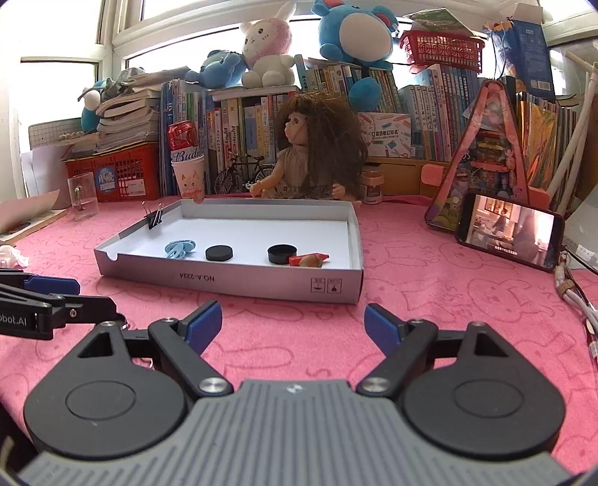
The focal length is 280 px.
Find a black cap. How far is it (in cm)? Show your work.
Position in the image: (221, 252)
Endpoints: (205, 253), (233, 253)
Size in the image = 233 - 205 = 28 px
Real size ~ 3.4 cm
Depth = focal length * real size / size in the image = 280 * 3.4 / 28 = 34.0 cm
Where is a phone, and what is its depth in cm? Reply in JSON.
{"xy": [526, 235], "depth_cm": 28.5}
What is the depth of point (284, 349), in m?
0.193
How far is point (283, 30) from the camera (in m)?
0.569
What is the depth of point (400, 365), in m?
0.064
